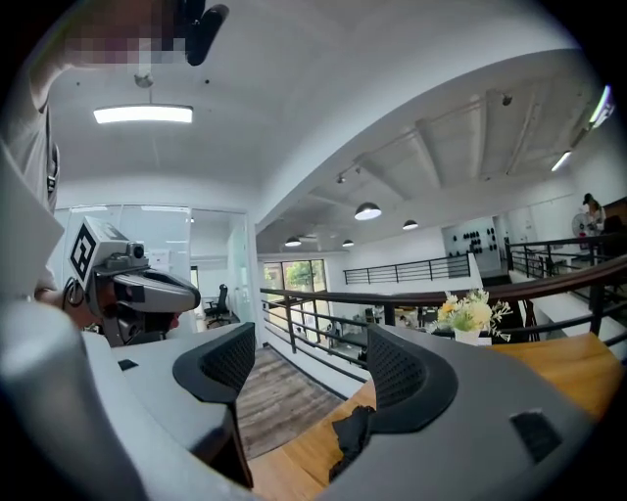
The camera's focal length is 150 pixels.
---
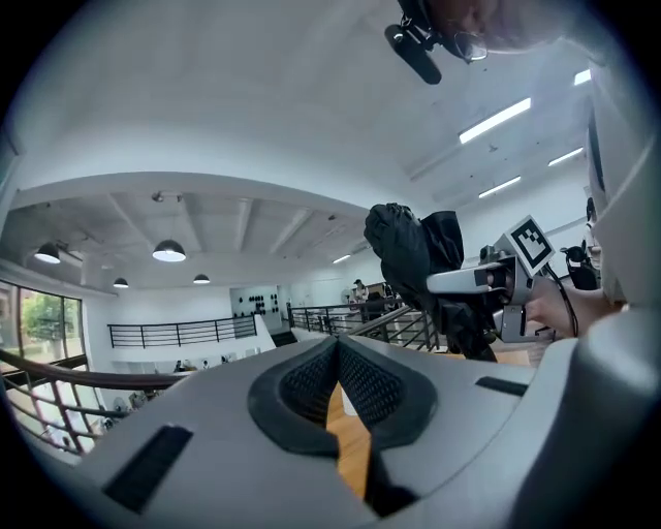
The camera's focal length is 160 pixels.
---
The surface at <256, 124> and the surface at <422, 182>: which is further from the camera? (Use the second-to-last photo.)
The surface at <422, 182> is further away.
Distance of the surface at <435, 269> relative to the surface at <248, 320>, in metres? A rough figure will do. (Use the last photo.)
My estimate is 6.9 m.
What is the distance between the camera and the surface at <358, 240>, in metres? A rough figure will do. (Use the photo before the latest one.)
Roughly 6.9 m from the viewpoint.
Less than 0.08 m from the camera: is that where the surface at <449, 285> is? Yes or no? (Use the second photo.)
No
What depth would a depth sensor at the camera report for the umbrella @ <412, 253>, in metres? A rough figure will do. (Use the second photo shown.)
I'd say 0.2 m.
